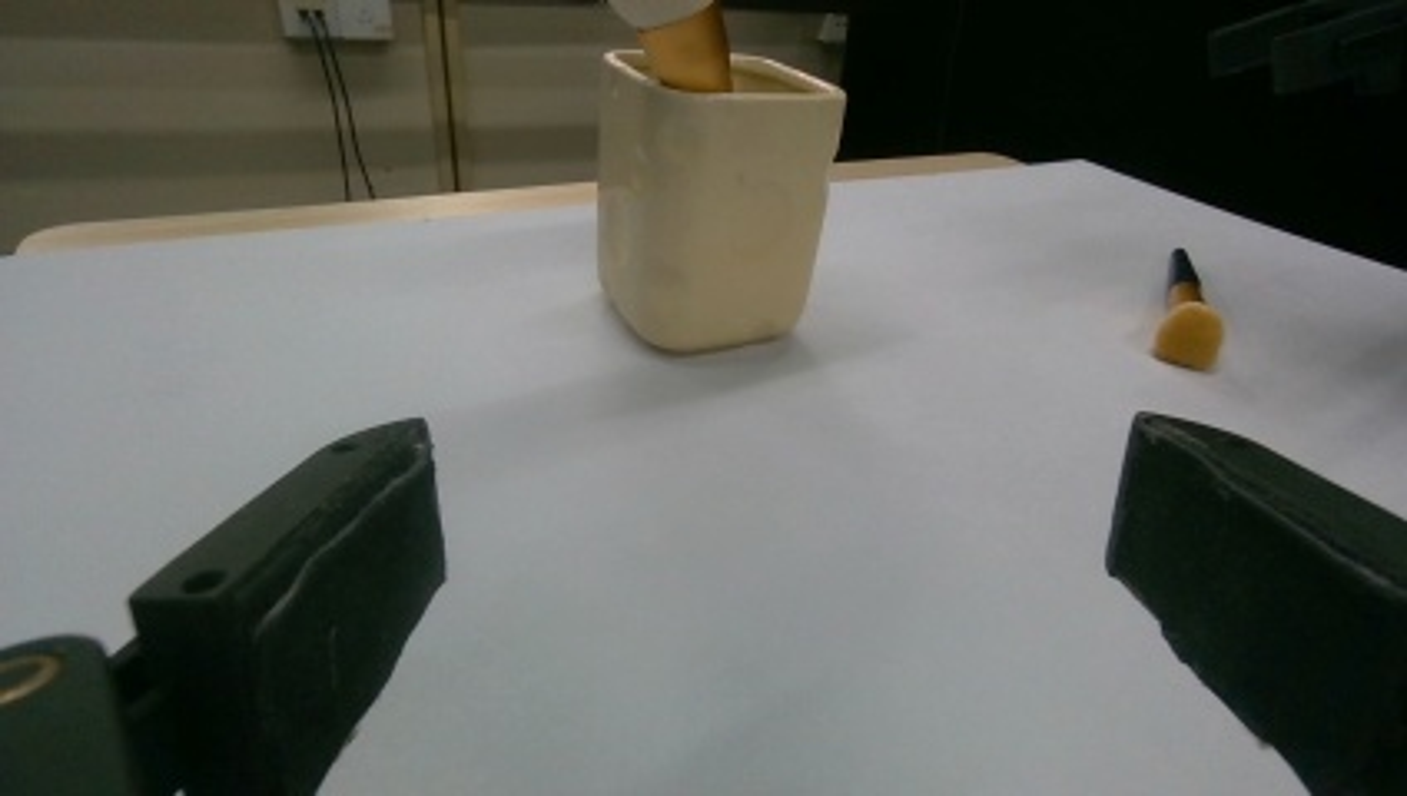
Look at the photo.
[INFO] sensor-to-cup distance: 26.2 centimetres.
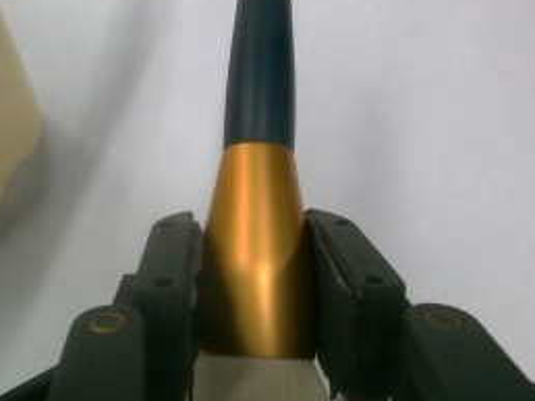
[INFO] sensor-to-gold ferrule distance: 8.4 centimetres.
